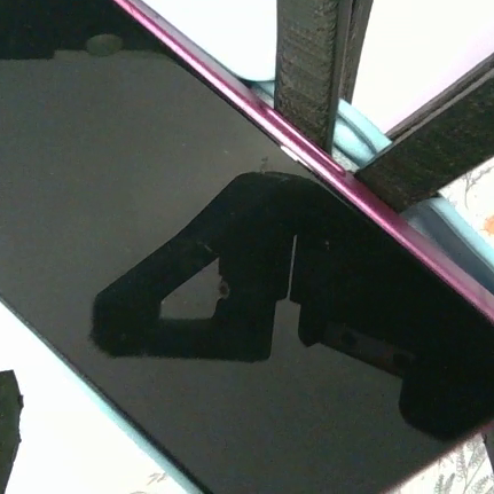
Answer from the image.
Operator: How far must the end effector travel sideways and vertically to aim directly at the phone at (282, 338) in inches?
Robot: right: 0.2, up: 0.5
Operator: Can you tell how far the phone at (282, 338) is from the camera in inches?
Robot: 3.5
